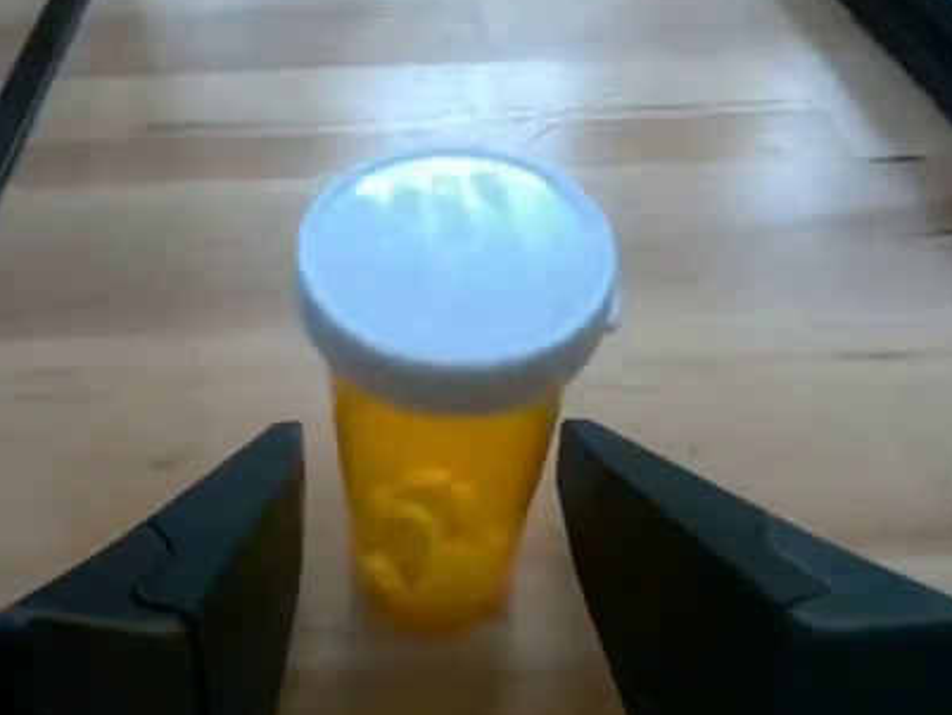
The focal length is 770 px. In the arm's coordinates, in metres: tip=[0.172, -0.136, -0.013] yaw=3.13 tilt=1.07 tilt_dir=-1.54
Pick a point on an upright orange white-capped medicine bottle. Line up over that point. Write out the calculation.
Upright orange white-capped medicine bottle: pixel (452, 376)
Where the gripper would land: (444, 449)
Offset right in the picture ≈ -0.001 m
Offset up in the picture ≈ -0.020 m (as if seen from straight overhead; perspective puts the point's pixel above the landing spot)
Picture right, in the arm's axes = (cos(yaw), sin(yaw)) = (cos(3.13), sin(3.13)) = (-1.000, 0.012)
Picture up, in the arm's axes = (-sin(yaw), cos(yaw)) = (-0.012, -1.000)
Move = offset right * picture right + offset up * picture up = -0.001 * (-1.000, 0.012) + (-0.020) * (-0.012, -1.000) = (0.001, 0.020) m
Goal = tip + move = (0.172, -0.136) + (0.001, 0.020) = (0.173, -0.116) m
Distance to move = sqrt(0.001^2 + 0.020^2) = 0.02002 m
Already lined up (within 0.02 m)? 0.02002 >= 0.02, so no
